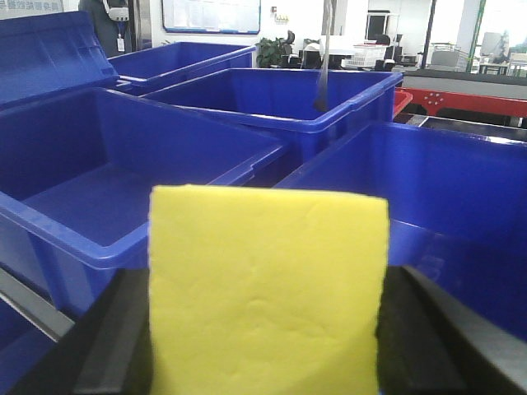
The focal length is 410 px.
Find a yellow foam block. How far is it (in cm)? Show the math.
Location: (267, 279)
Edges: (149, 289), (381, 292)
Apparent size = sqrt((381 - 149)^2 + (292 - 289)^2) = 232 px
Actual size: about 5.2 cm
Depth = focal length * actual size / apparent size = 410 * 5.2 / 232 = 9.2 cm
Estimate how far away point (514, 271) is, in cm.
57.7
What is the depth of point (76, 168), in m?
0.85
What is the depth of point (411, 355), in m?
0.08
